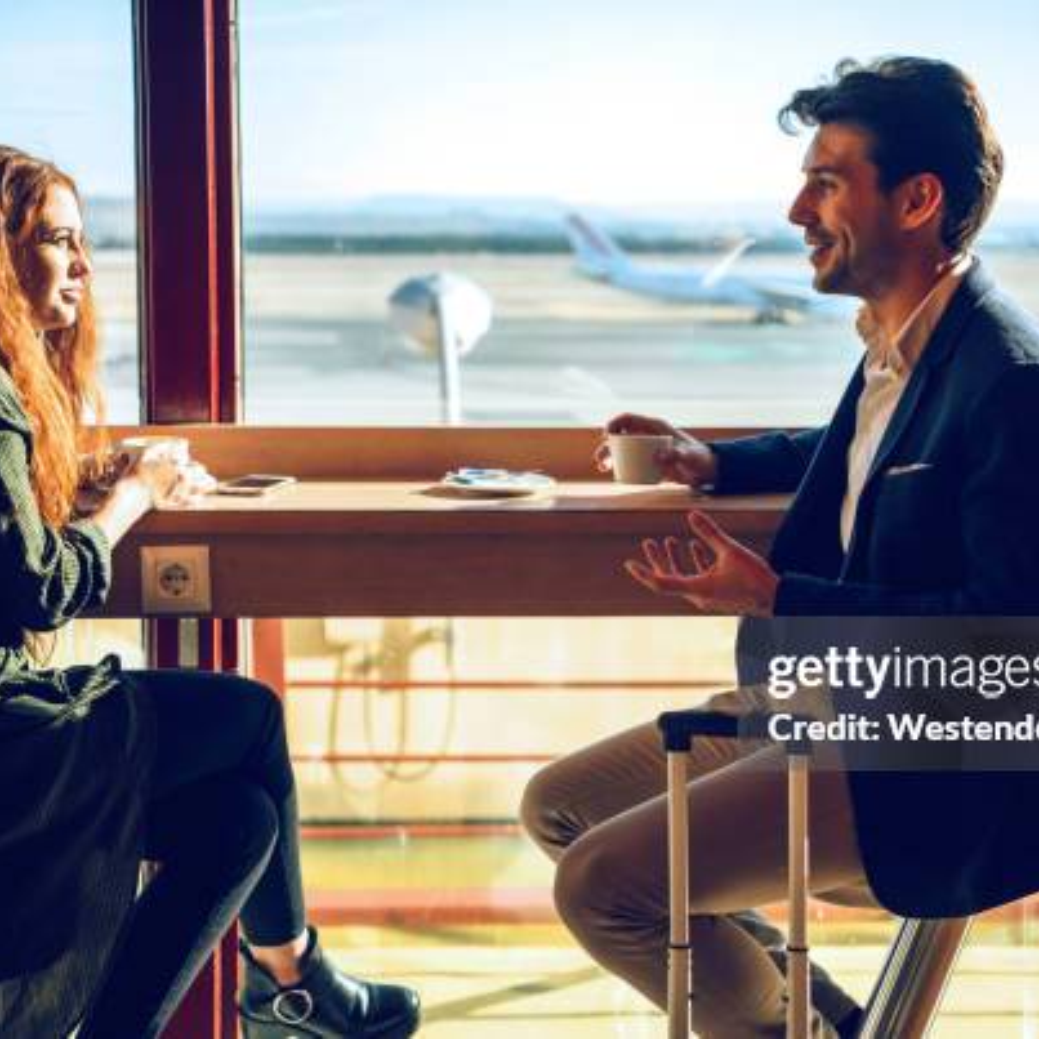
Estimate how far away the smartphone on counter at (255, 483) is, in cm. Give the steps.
Edges: (218, 484), (296, 481)
Real size ≈ 10.8 cm
Apparent size = √((296 - 218)² + (484 - 481)²) = 78 px
Focal length ≈ 1910 px
Distance = focal length · real size / apparent size = 1910 · 10.8 / 78 = 264.5 cm
